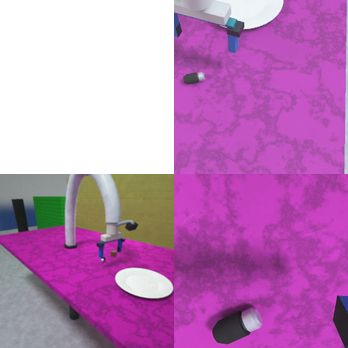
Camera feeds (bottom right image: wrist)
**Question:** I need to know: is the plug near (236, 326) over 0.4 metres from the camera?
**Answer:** no

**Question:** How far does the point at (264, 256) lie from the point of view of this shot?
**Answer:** Looks like 22.0 centimetres.

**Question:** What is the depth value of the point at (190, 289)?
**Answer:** Its depth is about 23.3 centimetres.

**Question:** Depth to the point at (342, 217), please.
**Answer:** I'd estimate 20.8 centimetres.

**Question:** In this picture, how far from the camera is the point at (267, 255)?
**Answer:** About 22.0 centimetres.

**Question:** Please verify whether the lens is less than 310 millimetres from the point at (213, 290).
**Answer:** yes

